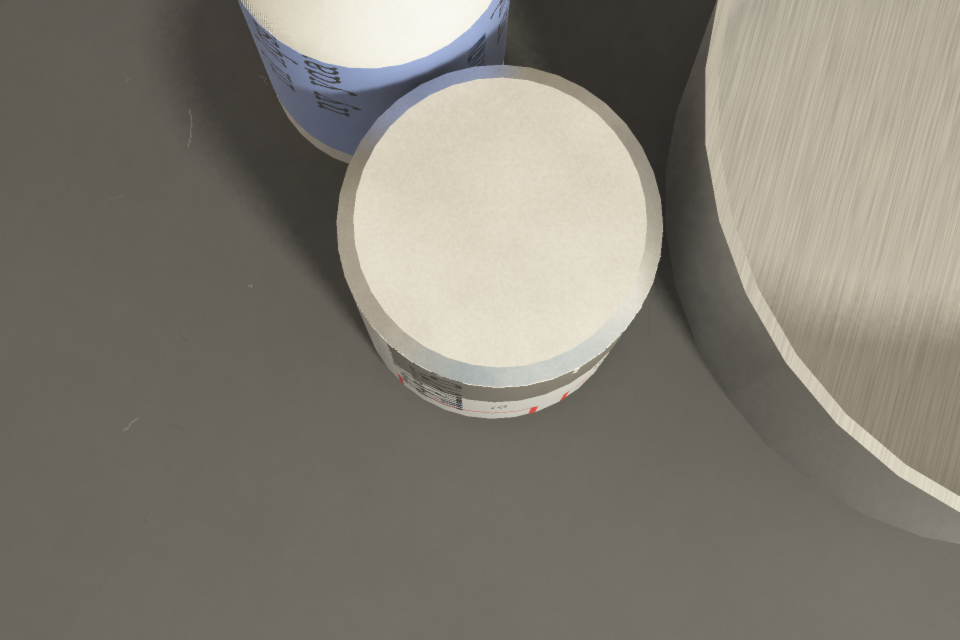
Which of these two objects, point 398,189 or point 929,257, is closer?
point 398,189

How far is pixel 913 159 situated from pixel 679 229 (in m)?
0.08

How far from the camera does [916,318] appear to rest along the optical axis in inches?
21.33

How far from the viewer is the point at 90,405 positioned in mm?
541

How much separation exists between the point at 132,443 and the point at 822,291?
0.20 metres

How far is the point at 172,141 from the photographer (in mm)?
550

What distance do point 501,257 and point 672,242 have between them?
111 mm

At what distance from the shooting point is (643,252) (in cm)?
43.6

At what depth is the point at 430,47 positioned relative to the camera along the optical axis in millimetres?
430

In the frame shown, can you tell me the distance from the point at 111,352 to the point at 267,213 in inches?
2.30

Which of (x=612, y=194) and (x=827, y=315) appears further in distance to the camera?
(x=827, y=315)

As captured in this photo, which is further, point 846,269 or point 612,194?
point 846,269

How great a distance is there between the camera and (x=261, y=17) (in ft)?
1.40

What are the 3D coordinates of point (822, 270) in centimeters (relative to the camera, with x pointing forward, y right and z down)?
(54.3, 9.6, -1.4)

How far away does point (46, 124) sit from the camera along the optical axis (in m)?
0.55

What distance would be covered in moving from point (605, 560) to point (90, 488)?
0.472 ft

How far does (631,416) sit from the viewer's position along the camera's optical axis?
1.778 ft

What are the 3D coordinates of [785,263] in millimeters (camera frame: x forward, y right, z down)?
(543, 85, -16)

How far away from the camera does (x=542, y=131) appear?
43.9cm

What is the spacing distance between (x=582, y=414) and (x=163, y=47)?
0.16 m

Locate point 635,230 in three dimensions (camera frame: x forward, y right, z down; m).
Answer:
(0.437, 0.035, -0.020)
